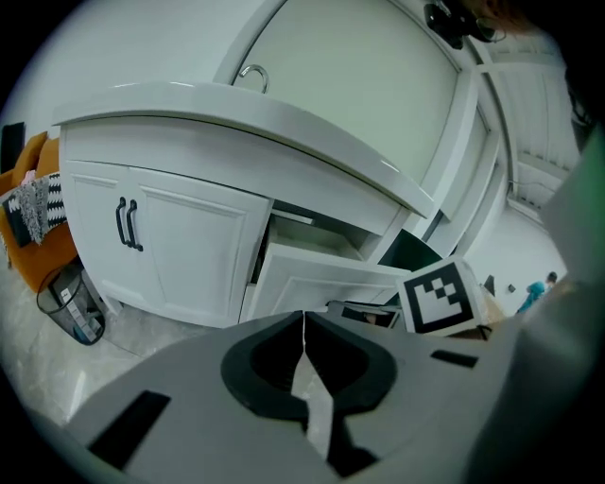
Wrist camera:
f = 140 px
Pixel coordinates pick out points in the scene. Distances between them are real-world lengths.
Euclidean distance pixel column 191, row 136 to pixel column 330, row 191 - 252 mm
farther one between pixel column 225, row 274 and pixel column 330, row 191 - pixel column 225, row 274
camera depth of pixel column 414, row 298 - 103 mm
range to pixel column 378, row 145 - 812 mm
